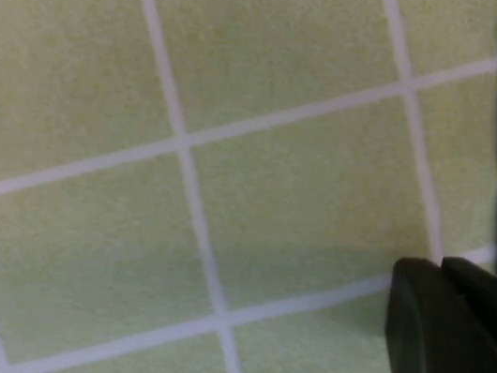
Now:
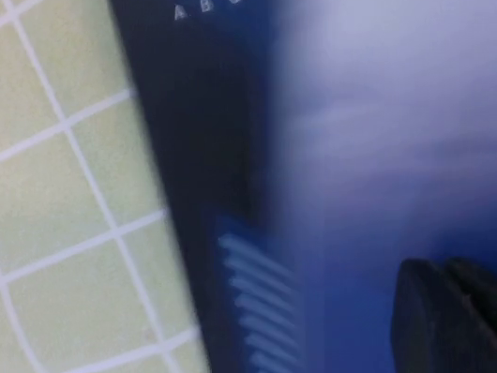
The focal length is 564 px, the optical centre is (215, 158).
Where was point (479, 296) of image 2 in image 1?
on the gripper
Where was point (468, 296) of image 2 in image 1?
on the gripper
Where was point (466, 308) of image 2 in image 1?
on the gripper
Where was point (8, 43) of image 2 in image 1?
out of view
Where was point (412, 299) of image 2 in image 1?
on the gripper
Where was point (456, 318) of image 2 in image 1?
on the gripper
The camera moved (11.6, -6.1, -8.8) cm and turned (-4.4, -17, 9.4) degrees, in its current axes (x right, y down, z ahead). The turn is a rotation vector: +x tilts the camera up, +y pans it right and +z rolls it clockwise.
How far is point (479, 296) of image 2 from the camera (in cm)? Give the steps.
Same point in image 1: it moves with the camera, so can't triangulate
Estimated depth ~ 9.3 cm
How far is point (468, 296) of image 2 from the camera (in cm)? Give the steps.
Same point in image 1: it moves with the camera, so can't triangulate
Estimated depth ~ 9.4 cm
